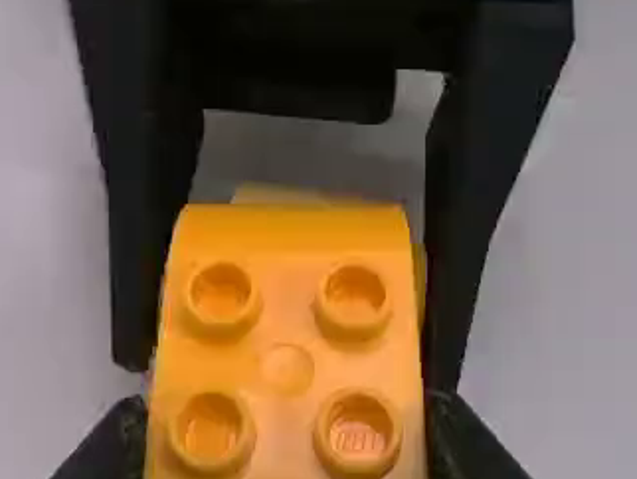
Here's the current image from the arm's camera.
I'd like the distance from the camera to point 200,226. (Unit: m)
~0.104 meters
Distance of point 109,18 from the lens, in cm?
~14.7 centimeters
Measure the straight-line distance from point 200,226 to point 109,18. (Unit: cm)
~6.6 centimeters
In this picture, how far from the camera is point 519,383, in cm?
~19.0 centimeters
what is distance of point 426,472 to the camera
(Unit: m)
~0.087 meters
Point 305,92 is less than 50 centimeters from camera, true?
Yes
